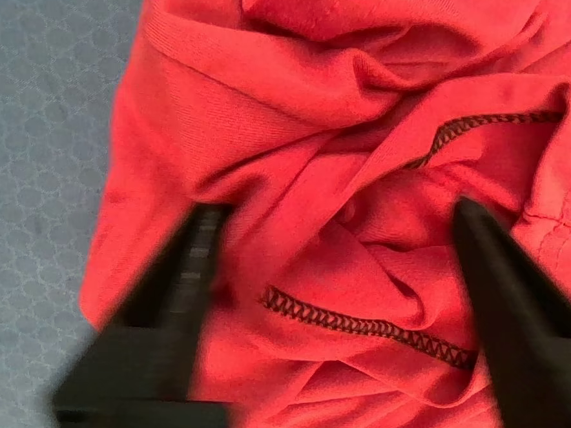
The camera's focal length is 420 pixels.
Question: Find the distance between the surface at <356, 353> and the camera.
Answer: 13.4 cm

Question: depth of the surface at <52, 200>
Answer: 14.1 cm

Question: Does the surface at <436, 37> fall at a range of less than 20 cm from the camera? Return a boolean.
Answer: true

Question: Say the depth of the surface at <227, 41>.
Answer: 10.2 cm

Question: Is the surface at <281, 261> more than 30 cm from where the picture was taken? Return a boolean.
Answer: false

